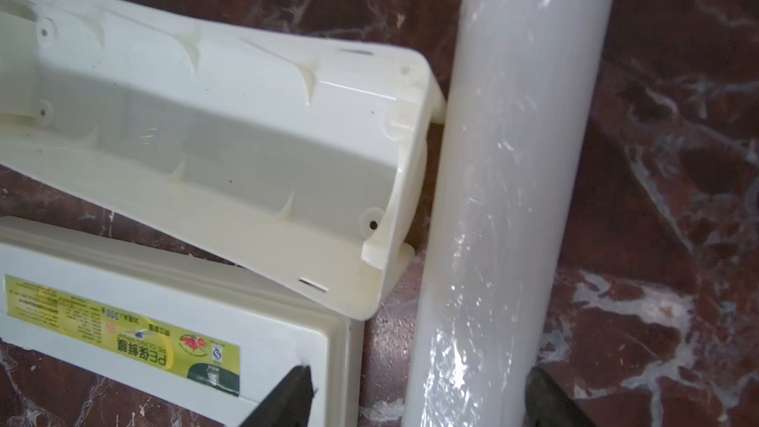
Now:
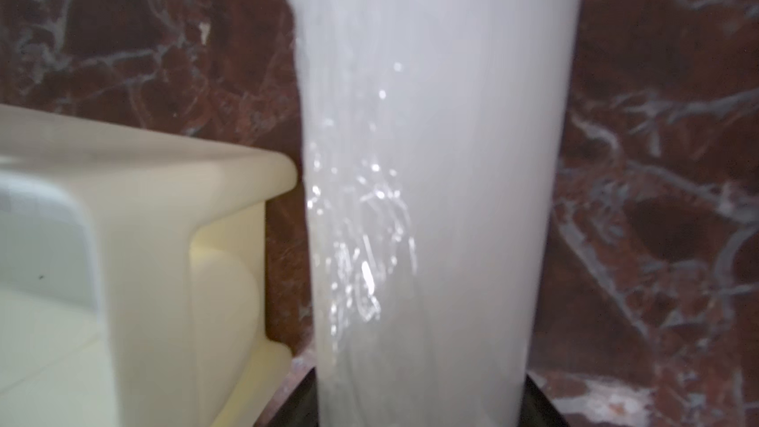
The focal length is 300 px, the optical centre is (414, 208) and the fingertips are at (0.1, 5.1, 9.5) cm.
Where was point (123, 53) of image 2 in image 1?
[339, 30]
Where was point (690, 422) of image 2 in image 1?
[724, 327]
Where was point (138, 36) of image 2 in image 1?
[353, 19]
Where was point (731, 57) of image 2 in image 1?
[756, 57]
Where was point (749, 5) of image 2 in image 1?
out of view
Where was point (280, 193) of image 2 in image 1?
[439, 122]
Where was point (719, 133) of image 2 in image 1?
[747, 105]
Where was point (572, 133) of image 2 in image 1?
[645, 100]
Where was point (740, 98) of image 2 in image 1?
out of view
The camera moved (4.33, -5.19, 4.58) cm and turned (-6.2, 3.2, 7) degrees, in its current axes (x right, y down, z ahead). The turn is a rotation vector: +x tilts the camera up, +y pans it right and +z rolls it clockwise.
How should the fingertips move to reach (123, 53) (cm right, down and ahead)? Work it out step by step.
In image 1: (339, 30)
Lens distortion: small
Without the rotation = (339, 30) rotated by (6.2, -3.2, -7) degrees = (289, -8)
Parallax in x = 289 - 123 = 166 px
Pixels from centre = 289 - 414 = -125 px
Depth = (focal length * move right - pixels from centre * move ahead) / parallax = (300 * 4.33 - (-125) * 4.58) / 166 = (1299 - (-572.5)) / 166 = 1871.5 / 166 = 11.3 cm
Right of the camera ≈ -11.0 cm
Down from the camera ≈ -5.4 cm
Offset = (right, down, depth) - fingertips = (-11.0, -5.4, 11.3) - (0.1, 5.1, 9.5) = (-11.1, -10.5, 1.8) cm
Between the fingers? no
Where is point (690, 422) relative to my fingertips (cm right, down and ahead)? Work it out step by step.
In image 1: (724, 327)
Lens distortion: small
Without the rotation = (724, 327) rotated by (6.2, -3.2, -7) degrees = (692, 252)
Parallax in y = 252 - 422 = -170 px
Pixels from centre = 252 - 208 = 44 px
Depth = (focal length * move down - pixels from centre * move ahead) / parallax = (300 * (-5.19) - 44 * 4.58) / (-170) = (-1557 - 201.52) / (-170) = -1758.52 / (-170) = 10.3 cm
Right of the camera ≈ 9.5 cm
Down from the camera ≈ 6.9 cm
Offset = (right, down, depth) - fingertips = (9.5, 6.9, 10.3) - (0.1, 5.1, 9.5) = (9.4, 1.8, 0.8) cm
Between the fingers? no
